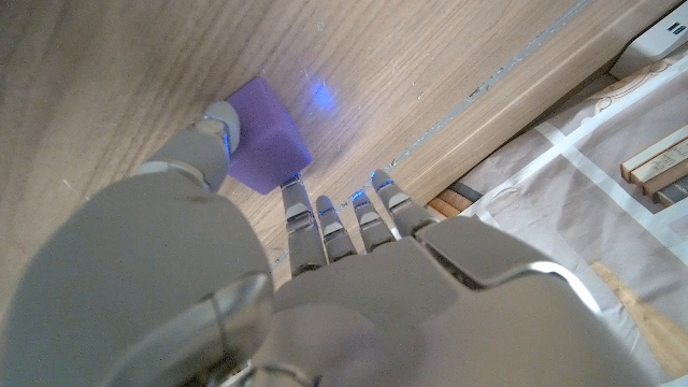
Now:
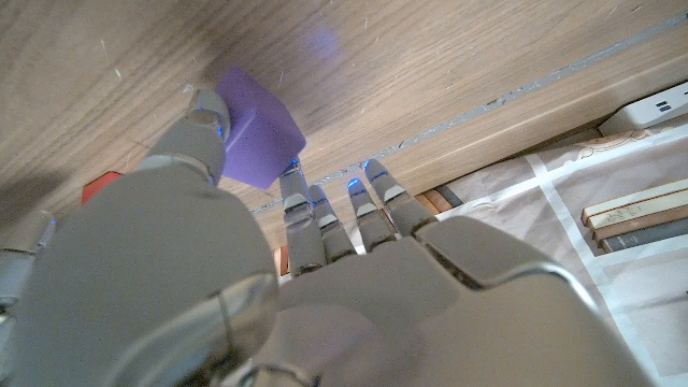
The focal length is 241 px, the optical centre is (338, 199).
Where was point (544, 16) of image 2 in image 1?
out of view
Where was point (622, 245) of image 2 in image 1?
[684, 193]
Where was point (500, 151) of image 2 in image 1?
[505, 131]
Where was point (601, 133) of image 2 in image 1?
[615, 77]
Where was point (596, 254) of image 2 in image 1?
[654, 211]
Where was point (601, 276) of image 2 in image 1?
[670, 235]
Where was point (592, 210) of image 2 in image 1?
[633, 162]
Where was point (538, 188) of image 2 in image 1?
[560, 157]
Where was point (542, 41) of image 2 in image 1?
[505, 18]
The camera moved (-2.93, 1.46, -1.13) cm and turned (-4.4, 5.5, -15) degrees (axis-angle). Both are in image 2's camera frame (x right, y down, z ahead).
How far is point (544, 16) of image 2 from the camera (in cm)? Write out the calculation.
Same point in image 1: out of view, so can't triangulate
Depth ~ 19.0 cm
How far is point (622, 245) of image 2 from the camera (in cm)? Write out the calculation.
Same point in image 1: (684, 193)
Lens distortion: small
Corrected for the turn = (684, 193) rotated by (4.4, -5.5, 15) degrees = (613, 252)
Shift in x = 613 - 622 = -9 px, too small to triangulate
Depth ~ 38.3 cm
